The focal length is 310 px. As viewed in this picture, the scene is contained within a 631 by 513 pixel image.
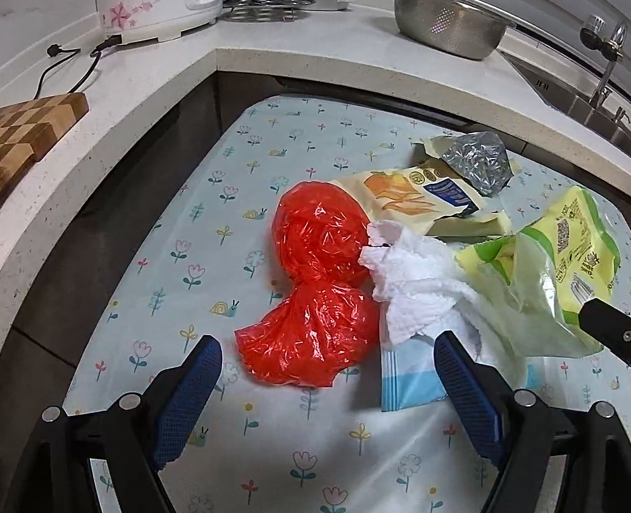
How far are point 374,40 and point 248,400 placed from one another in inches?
21.73

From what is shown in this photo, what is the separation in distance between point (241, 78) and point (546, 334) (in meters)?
0.482

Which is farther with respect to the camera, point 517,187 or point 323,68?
point 323,68

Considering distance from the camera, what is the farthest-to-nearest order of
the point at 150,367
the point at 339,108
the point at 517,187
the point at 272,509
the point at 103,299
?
the point at 339,108, the point at 517,187, the point at 103,299, the point at 150,367, the point at 272,509

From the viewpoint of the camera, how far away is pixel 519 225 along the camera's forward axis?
29.9 centimetres

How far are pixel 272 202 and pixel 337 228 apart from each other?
114 mm

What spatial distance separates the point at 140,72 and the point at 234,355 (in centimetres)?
37.3

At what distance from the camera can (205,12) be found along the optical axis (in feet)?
1.294

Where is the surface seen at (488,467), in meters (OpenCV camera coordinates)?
(0.120, 0.150, 0.159)

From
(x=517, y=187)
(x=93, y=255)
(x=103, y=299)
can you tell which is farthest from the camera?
(x=517, y=187)

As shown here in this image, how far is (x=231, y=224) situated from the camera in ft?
0.896

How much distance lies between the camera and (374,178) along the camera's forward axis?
0.902 feet

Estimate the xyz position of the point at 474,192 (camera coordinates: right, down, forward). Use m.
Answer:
(0.159, -0.063, 0.279)

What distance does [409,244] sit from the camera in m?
0.185

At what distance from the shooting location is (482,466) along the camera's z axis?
0.524ft

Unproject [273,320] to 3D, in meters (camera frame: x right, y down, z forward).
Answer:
(-0.025, 0.038, 0.186)

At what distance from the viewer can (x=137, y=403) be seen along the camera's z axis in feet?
0.233

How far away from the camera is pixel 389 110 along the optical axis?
41.5 centimetres

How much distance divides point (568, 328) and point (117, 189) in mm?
387

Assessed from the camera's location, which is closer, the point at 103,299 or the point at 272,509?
the point at 272,509

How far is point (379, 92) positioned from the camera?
15.13 inches

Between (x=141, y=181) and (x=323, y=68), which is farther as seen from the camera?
(x=323, y=68)

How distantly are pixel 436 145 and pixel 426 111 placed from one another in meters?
0.144
